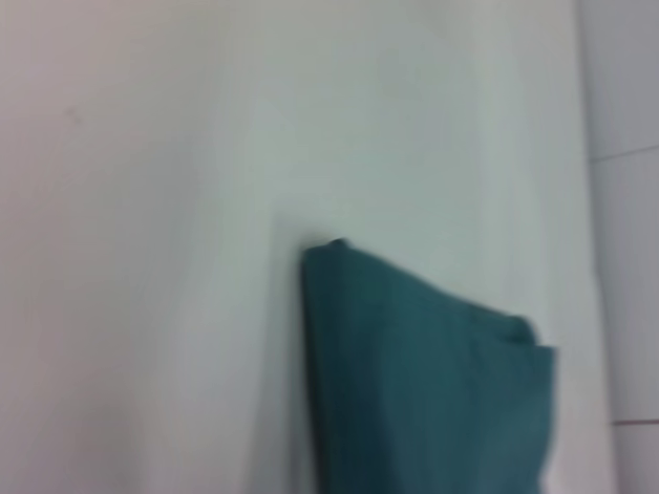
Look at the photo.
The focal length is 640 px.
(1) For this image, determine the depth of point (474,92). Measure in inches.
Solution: 22.1 inches.
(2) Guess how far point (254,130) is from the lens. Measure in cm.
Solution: 25.8 centimeters.
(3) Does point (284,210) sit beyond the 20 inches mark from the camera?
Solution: No.
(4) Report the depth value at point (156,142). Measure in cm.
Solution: 21.0 centimeters.
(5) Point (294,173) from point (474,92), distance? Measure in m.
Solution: 0.333 meters.
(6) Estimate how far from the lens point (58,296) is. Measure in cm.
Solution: 17.0 centimeters.
